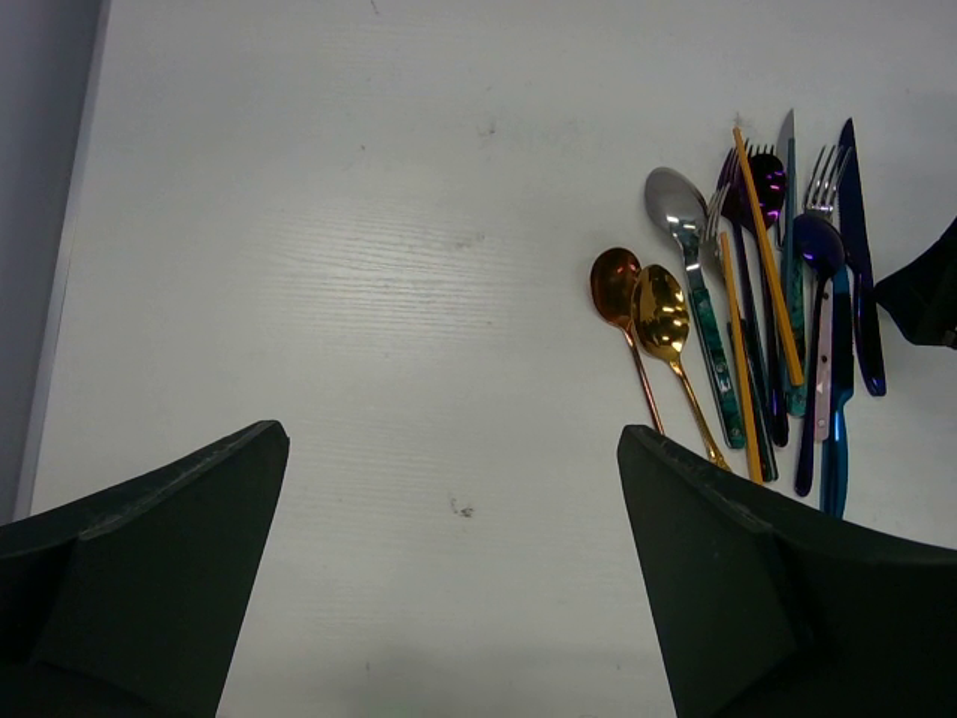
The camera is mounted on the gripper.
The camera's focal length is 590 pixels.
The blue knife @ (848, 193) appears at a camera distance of 43.1 cm.
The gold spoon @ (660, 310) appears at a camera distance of 38.0 cm.
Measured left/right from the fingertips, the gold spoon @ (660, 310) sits 12.6 cm right.
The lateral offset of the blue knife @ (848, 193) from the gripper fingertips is 28.4 cm right.
